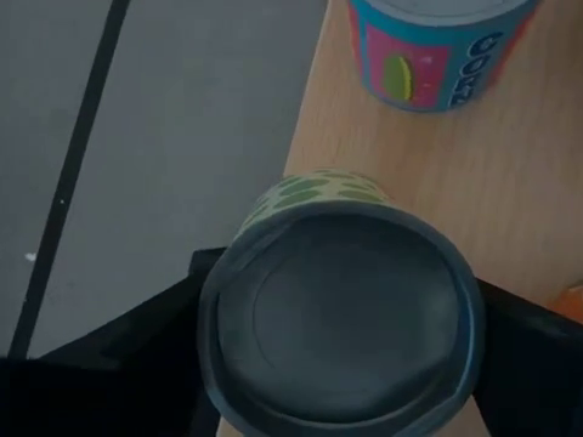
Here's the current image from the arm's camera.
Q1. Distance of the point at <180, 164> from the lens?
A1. The depth is 50.4 in.

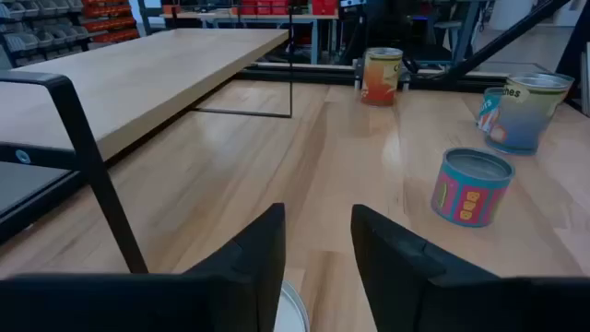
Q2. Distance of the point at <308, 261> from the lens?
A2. The depth is 10.5 in.

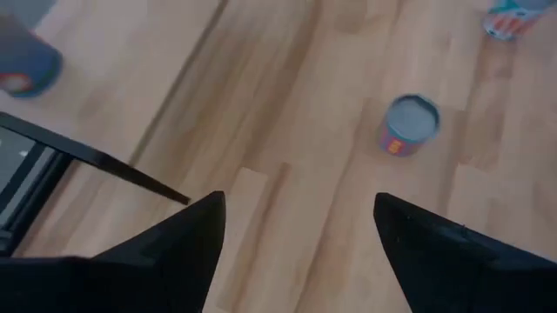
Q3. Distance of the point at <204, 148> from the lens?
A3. The depth is 16.4 in.

